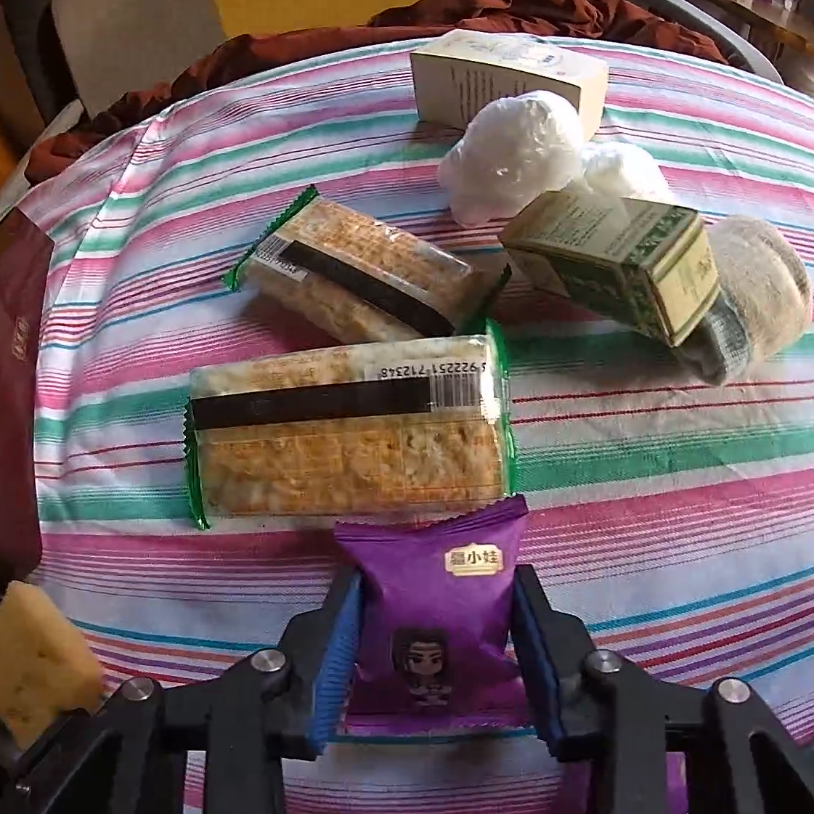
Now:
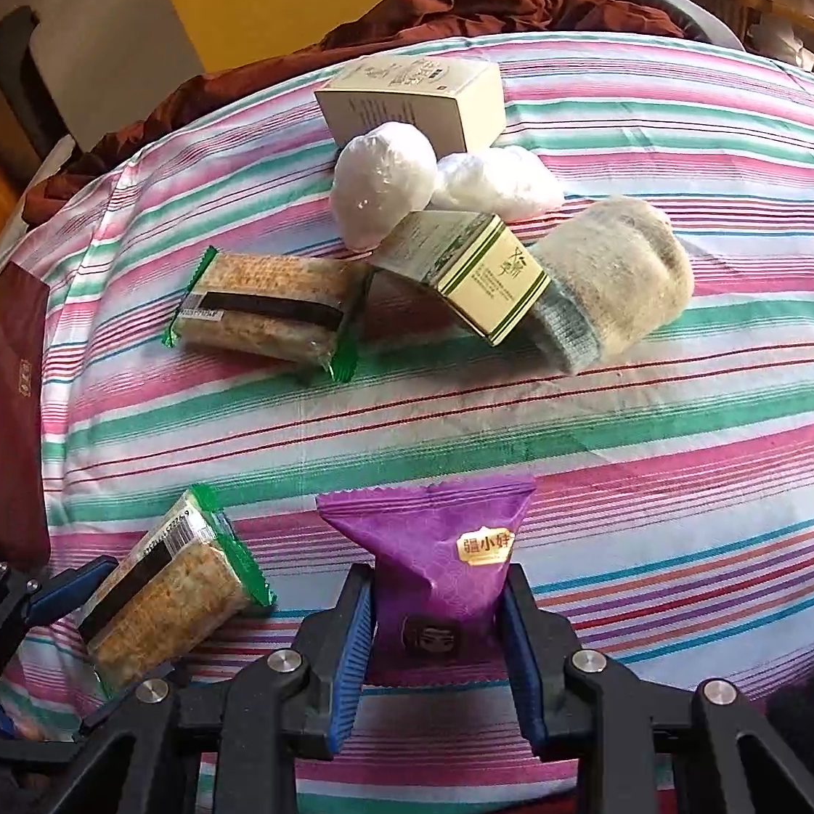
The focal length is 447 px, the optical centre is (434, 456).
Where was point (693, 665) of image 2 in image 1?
[804, 676]
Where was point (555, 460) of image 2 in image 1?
[696, 473]
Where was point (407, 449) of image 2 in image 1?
[546, 452]
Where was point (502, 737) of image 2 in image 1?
hidden
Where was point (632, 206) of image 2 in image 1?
[765, 228]
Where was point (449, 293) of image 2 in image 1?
[659, 282]
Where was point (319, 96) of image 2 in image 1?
[416, 60]
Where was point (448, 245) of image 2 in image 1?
[645, 231]
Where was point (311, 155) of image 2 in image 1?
[386, 122]
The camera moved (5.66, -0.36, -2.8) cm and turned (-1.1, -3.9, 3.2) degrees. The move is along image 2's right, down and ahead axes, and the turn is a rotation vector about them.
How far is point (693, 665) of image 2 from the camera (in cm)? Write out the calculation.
Same point in image 1: (804, 676)
Lens distortion: too large to triangulate
Depth by eye ≈ 12.6 cm
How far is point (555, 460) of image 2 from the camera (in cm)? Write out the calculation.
Same point in image 1: (696, 473)
Lens distortion: too large to triangulate
Depth by eye ≈ 15.8 cm
